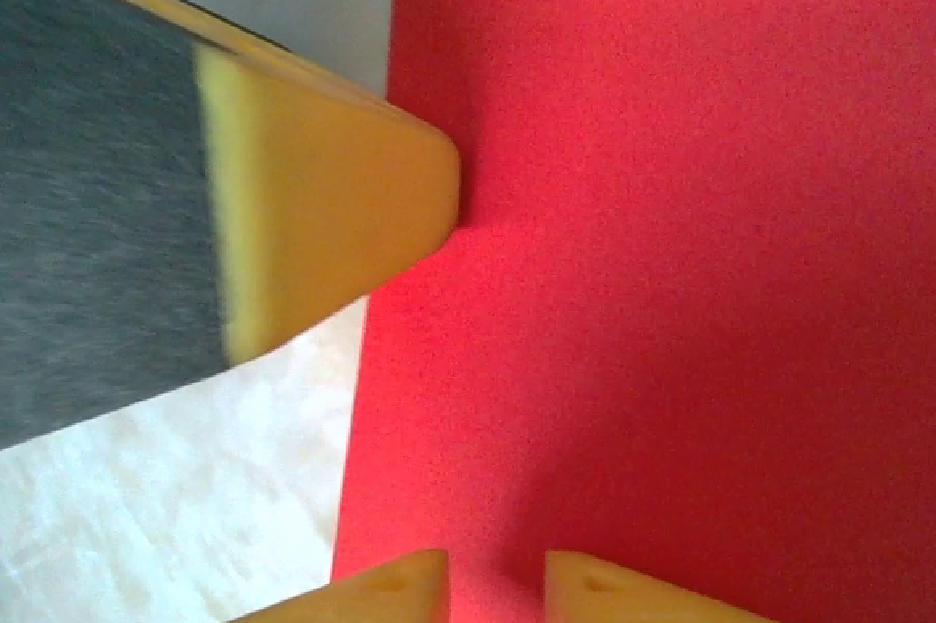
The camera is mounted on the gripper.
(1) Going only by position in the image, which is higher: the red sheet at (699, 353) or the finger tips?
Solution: the red sheet at (699, 353)
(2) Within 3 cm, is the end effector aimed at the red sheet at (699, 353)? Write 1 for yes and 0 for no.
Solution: 0
